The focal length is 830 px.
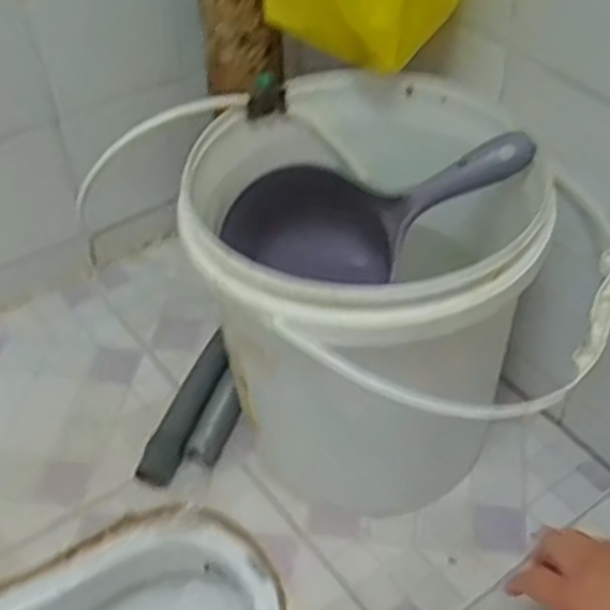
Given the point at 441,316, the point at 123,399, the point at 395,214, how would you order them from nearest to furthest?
the point at 441,316, the point at 395,214, the point at 123,399

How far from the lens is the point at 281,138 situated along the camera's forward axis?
749mm

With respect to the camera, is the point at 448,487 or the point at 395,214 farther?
the point at 448,487

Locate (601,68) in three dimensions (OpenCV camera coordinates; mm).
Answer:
(225, -179, 628)

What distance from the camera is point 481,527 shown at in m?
0.75

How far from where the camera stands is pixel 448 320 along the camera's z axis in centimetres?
59.2

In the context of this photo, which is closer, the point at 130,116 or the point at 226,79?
the point at 226,79

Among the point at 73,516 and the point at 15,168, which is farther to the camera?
the point at 15,168

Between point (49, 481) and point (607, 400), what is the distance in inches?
21.43

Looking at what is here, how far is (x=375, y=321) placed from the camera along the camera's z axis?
1.861 feet

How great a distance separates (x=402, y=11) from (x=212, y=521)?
482 mm

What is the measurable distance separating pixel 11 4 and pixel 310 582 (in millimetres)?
609

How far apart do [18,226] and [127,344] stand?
173 millimetres

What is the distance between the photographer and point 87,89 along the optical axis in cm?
90.7

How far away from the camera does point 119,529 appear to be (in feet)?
2.56

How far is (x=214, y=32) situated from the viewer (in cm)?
81.3

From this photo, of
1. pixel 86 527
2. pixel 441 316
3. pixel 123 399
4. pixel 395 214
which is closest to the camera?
pixel 441 316

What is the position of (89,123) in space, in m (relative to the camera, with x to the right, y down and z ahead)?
(-0.230, -0.193, 0.926)

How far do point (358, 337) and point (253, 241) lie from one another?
27.5 cm

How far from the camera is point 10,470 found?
0.83 m

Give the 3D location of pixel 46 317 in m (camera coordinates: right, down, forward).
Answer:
(-0.295, 0.016, 0.978)

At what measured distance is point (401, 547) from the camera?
2.475ft

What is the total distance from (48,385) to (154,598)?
25.9 centimetres
